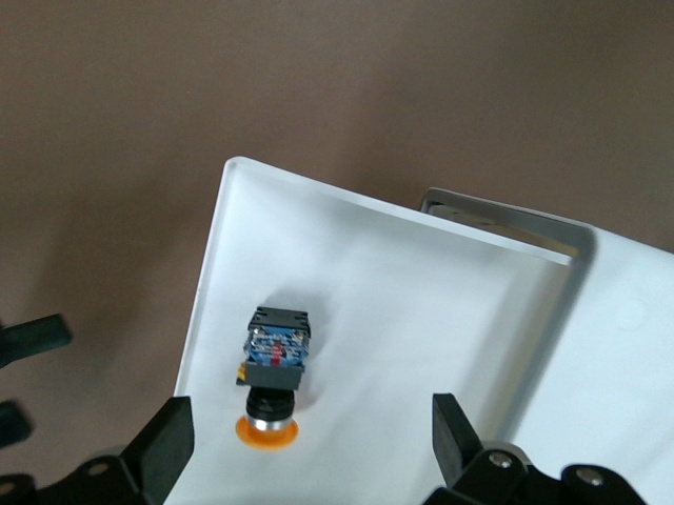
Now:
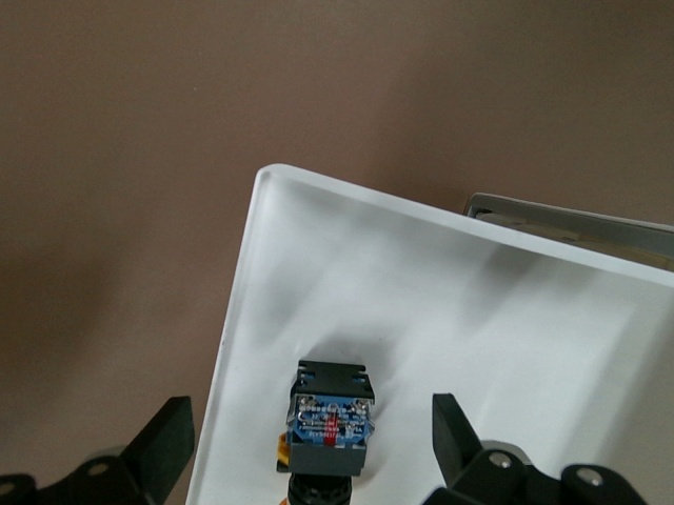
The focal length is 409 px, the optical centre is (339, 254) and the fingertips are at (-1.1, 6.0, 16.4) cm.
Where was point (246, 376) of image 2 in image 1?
[218, 319]
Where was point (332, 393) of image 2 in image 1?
[276, 325]
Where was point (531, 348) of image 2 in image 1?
[439, 304]
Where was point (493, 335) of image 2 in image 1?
[410, 293]
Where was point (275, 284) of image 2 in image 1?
[240, 249]
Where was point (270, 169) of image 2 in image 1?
[236, 161]
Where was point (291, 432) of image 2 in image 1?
[247, 355]
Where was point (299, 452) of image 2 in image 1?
[252, 370]
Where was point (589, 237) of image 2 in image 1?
[502, 223]
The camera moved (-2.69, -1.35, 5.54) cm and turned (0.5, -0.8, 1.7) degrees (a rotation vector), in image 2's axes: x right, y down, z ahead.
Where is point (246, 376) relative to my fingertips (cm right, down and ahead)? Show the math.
Same point in image 1: (218, 319)
Lens distortion: small
Without the rotation = (218, 319) rotated by (-0.5, 0.8, -1.7) degrees = (226, 326)
Disparity in y = 326 - 376 = -50 px
Pixels from centre = 326 - 254 = 72 px
Depth = (focal length * move down - pixels from centre * move ahead) / disparity = (409 * (-1.35) - 72 * 5.54) / (-50) = (-552.15 - 398.88) / (-50) = -951.03 / (-50) = 19.0 cm
Right of the camera = (x - centre x) * depth / focal length = (246 - 339) * 19.0 / 409 = -4.3 cm
Down from the camera = (y - centre y) * depth / focal length = (376 - 254) * 19.0 / 409 = 5.7 cm
From the fingertips = (right, down, depth) - fingertips = (-4.3, 5.7, 19.0) - (-1.1, 6.0, 16.4) = (-3.2, -0.3, 2.6) cm
Between the fingers? no
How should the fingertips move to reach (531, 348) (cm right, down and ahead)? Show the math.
Same point in image 1: (439, 304)
Lens distortion: small
Without the rotation = (439, 304) rotated by (-0.5, 0.8, -1.7) degrees = (447, 305)
Disparity in x = 447 - 531 = -84 px
Pixels from centre = 447 - 339 = 108 px
Depth = (focal length * move right - pixels from centre * move ahead) / disparity = (409 * (-2.69) - 108 * 5.54) / (-84) = (-1100.21 - 598.32) / (-84) = -1698.53 / (-84) = 20.2 cm
Right of the camera = (x - centre x) * depth / focal length = (531 - 339) * 20.2 / 409 = 9.5 cm
Down from the camera = (y - centre y) * depth / focal length = (348 - 254) * 20.2 / 409 = 4.6 cm
From the fingertips = (right, down, depth) - fingertips = (9.5, 4.6, 20.2) - (-1.1, 6.0, 16.4) = (10.6, -1.4, 3.8) cm
Between the fingers? no
